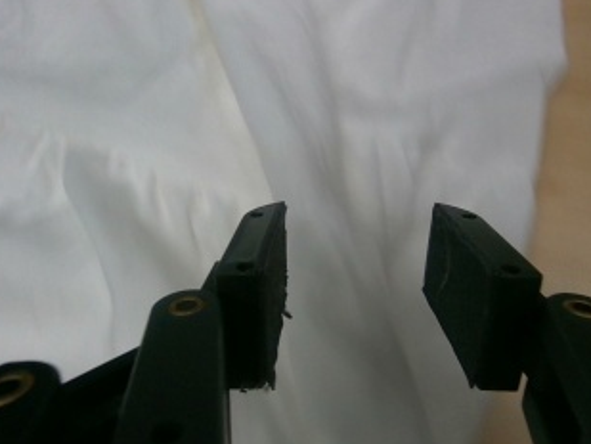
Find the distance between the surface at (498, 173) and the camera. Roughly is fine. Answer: It's about 17 cm away.
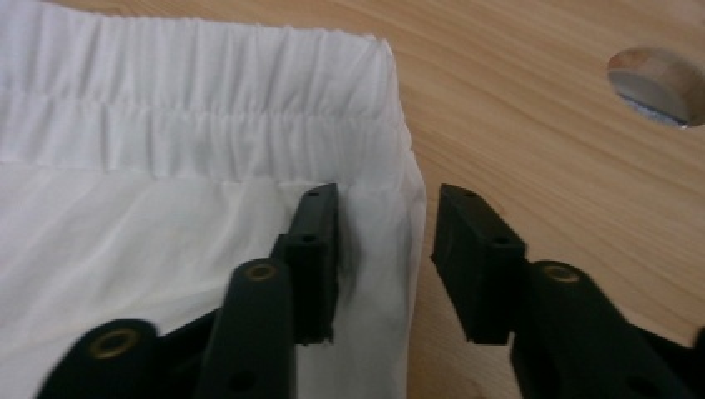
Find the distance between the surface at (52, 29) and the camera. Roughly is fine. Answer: It's about 15 cm away.
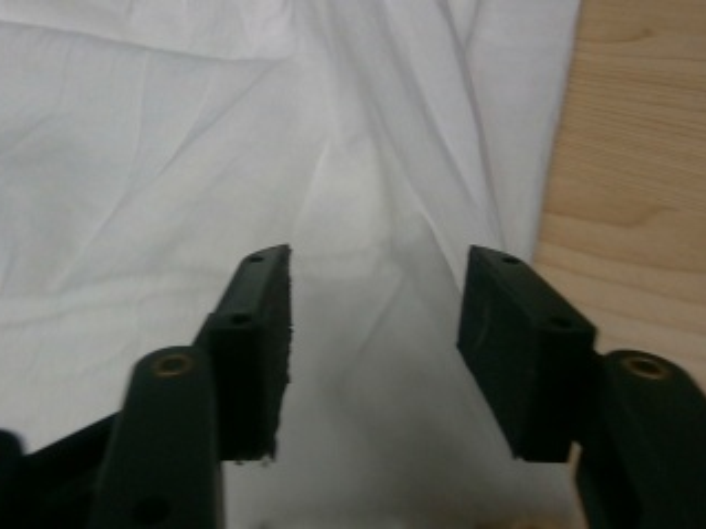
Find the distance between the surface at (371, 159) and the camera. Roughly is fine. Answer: It's about 18 cm away.
